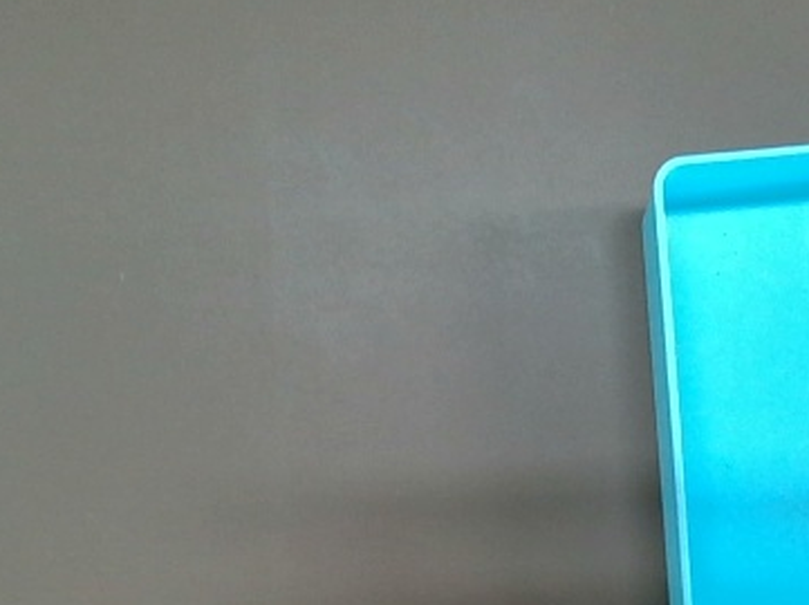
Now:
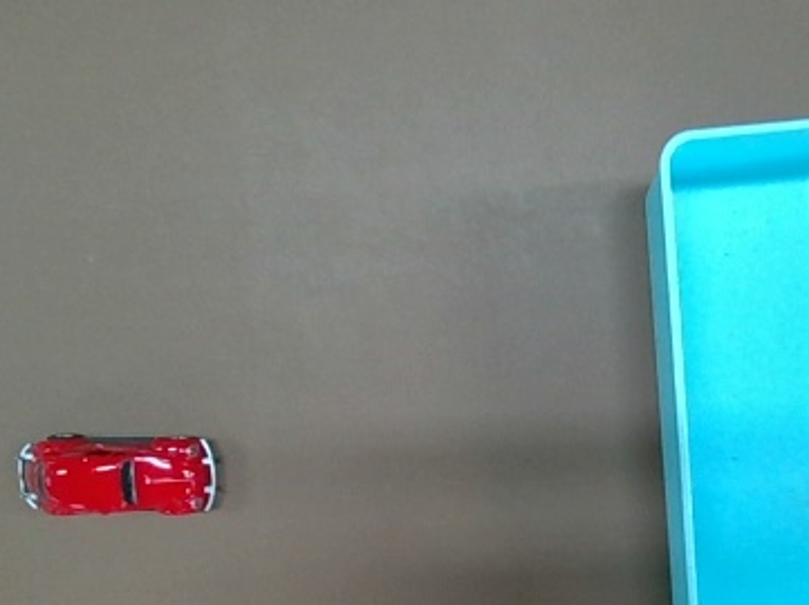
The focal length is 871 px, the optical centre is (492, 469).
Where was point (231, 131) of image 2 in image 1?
[255, 159]
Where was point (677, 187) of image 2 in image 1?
[670, 210]
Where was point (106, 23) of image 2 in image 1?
[140, 60]
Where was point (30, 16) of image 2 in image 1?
[69, 54]
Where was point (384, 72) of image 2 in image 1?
[397, 105]
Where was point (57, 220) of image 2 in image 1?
[90, 241]
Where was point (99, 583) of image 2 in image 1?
[122, 585]
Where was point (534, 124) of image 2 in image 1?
[537, 153]
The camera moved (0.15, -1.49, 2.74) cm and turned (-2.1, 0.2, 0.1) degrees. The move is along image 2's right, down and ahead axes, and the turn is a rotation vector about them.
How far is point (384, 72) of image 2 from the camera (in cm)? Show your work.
Match in image 1: (397, 105)
Lens distortion: small
Without the rotation = (397, 105) rotated by (2.1, -0.2, -0.1) degrees = (392, 67)
Disparity in x = 392 − 384 = 8 px, too small to triangulate
Depth ≈ 47.9 cm
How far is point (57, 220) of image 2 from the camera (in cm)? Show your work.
Match in image 1: (90, 241)
Lens distortion: small
Without the rotation = (90, 241) rotated by (2.1, -0.2, -0.1) degrees = (82, 207)
Disparity in x = 82 − 57 = 25 px
Pixels from centre = 82 − 492 = -410 px
Depth = (focal length × move right − pixels from centre × move ahead) / disparity = (871 × 0.15 − (-410) × 2.74) / 25 = (130.65 − (-1123.4)) / 25 = 1254.05 / 25 = 50.2 cm
